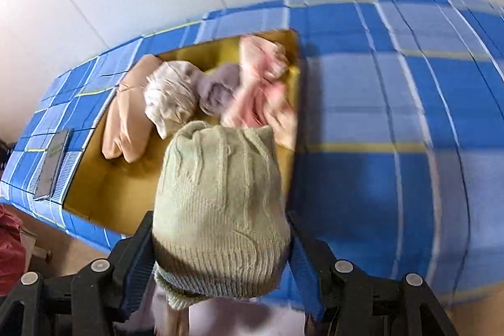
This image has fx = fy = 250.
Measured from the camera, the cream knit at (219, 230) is 91 millimeters away.
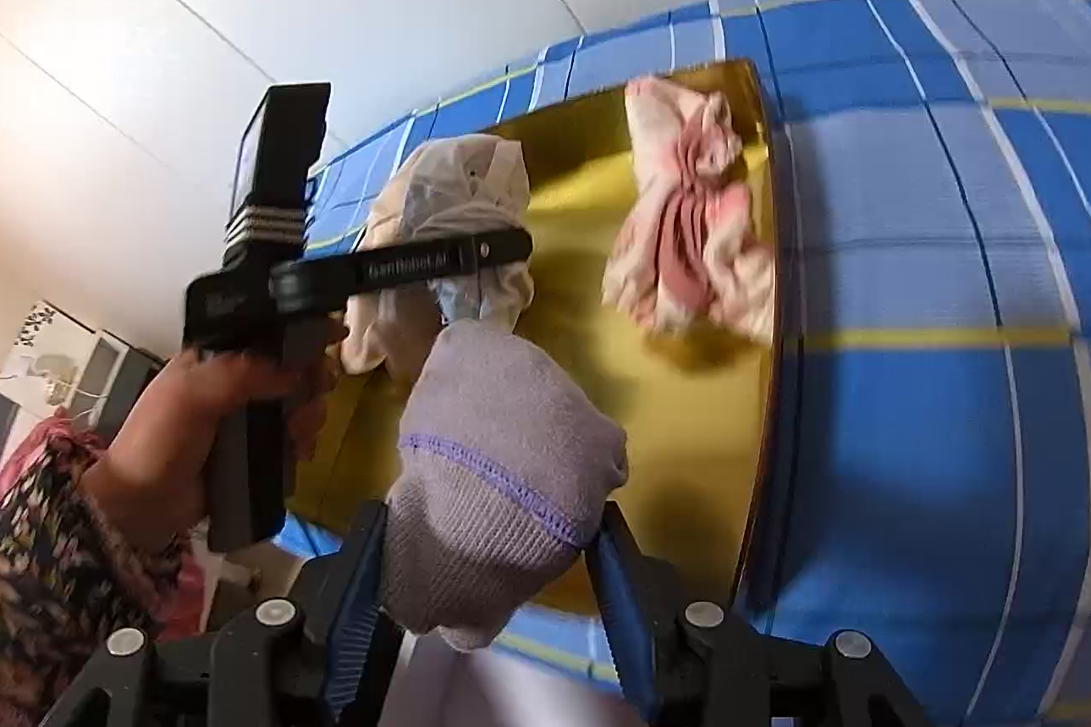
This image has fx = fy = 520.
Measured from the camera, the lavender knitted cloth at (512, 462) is 110 millimeters away.
